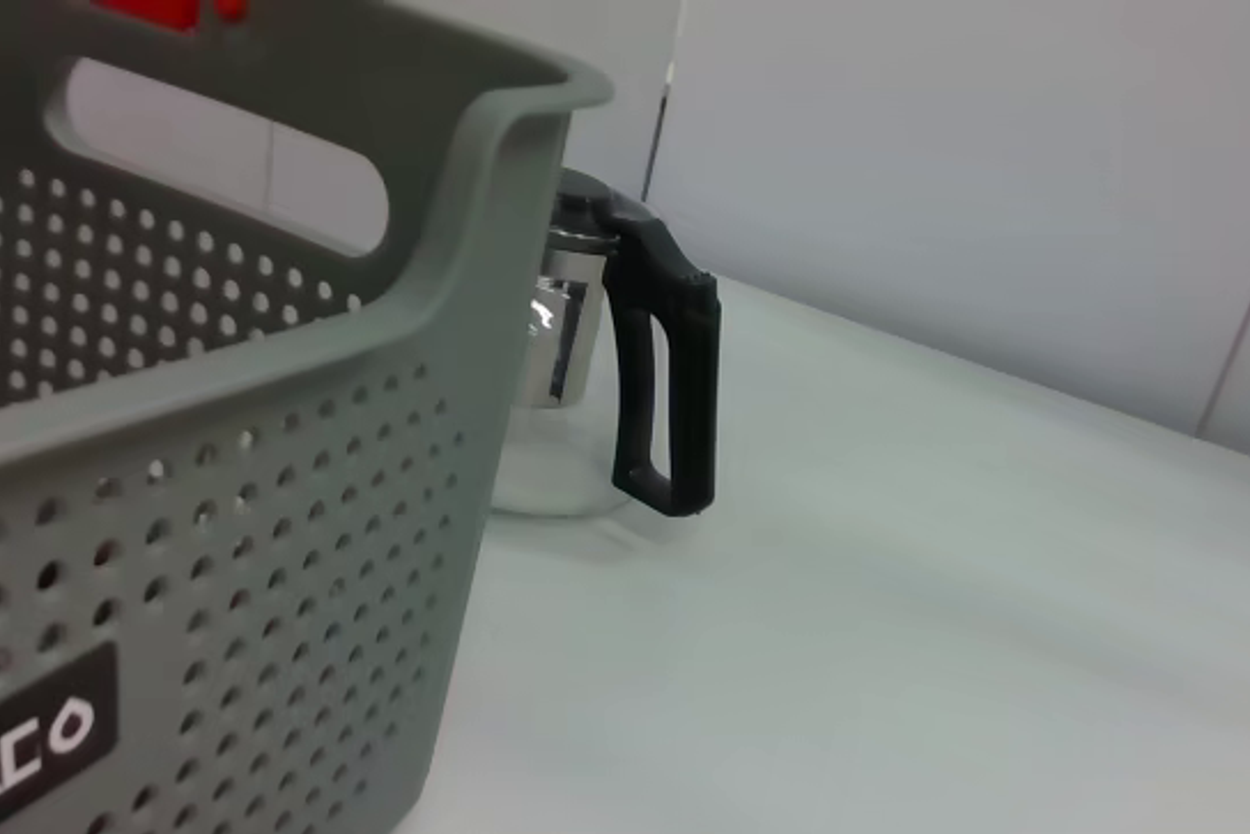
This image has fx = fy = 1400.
1. Estimate depth: the black handle. Answer in a sentence.
I'd estimate 19.6 inches.
2. If you measured the black handle with a tape, what would you get along its longest side? Tell me briefly.
About 4.3 inches.
